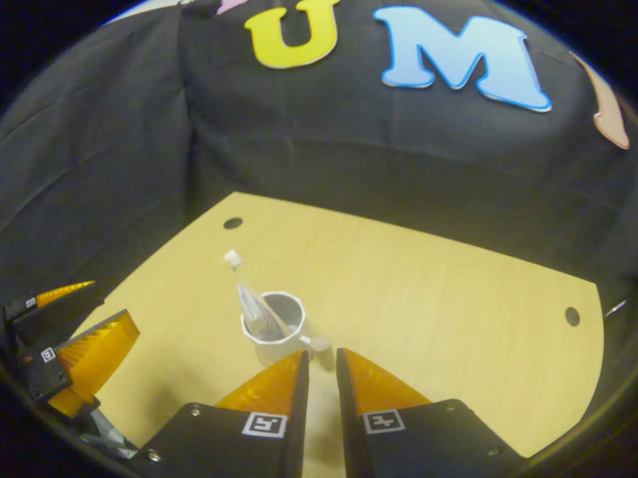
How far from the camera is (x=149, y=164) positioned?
2.638ft

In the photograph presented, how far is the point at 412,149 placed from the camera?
1.540 feet

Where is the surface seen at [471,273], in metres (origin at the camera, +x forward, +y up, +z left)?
(0.413, -0.077, -0.313)

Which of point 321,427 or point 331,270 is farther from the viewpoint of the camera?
point 331,270

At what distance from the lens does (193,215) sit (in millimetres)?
1034

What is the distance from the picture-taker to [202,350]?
342mm

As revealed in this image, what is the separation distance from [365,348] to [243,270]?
300mm

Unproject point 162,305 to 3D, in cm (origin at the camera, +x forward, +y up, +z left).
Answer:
(42.0, -16.0, 34.1)

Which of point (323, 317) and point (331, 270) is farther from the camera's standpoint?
point (331, 270)

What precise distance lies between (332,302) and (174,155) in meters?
0.968

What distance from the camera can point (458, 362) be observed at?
0.281 meters

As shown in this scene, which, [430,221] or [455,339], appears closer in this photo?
[455,339]

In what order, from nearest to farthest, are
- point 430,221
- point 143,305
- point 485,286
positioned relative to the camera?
point 485,286 → point 143,305 → point 430,221

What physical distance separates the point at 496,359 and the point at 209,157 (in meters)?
1.139

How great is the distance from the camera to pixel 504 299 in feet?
1.145

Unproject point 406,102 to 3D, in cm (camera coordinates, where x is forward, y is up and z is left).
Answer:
(41.1, 33.6, -18.5)

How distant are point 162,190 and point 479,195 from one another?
3.803 ft

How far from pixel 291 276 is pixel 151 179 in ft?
2.881

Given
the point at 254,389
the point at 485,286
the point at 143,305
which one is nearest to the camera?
the point at 254,389

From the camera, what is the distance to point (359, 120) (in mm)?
498

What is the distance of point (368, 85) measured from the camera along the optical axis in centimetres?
43.0

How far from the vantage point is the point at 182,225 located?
41.19 inches

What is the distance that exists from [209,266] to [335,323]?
0.318 m
